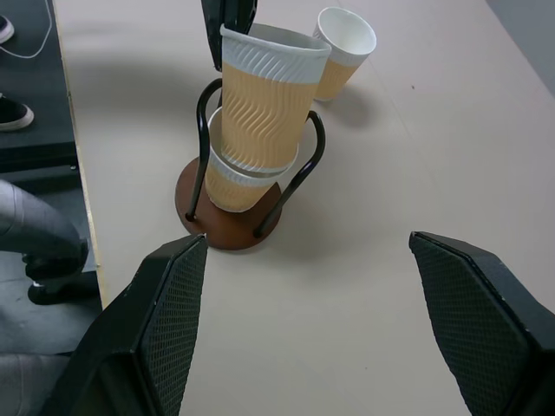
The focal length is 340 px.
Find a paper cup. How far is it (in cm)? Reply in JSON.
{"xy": [272, 68], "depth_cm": 18.6}
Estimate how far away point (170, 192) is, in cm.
32.8
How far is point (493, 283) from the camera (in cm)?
6.9
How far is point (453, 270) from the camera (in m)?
0.081
